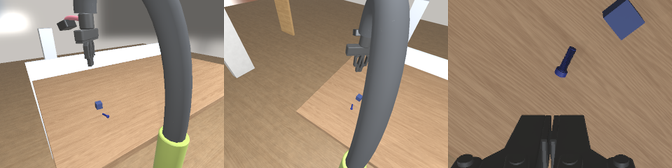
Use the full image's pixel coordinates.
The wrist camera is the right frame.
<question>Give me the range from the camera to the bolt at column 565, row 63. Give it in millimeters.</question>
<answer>333 mm</answer>
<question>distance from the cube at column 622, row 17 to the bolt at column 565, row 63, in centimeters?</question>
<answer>7.3 cm</answer>
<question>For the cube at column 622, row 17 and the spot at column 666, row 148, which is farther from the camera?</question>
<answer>the spot at column 666, row 148</answer>
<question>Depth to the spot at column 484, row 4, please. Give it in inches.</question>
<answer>12.8 in</answer>
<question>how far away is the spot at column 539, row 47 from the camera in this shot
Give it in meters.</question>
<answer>0.339 m</answer>
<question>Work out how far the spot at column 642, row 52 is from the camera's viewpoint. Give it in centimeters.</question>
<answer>33.2 cm</answer>
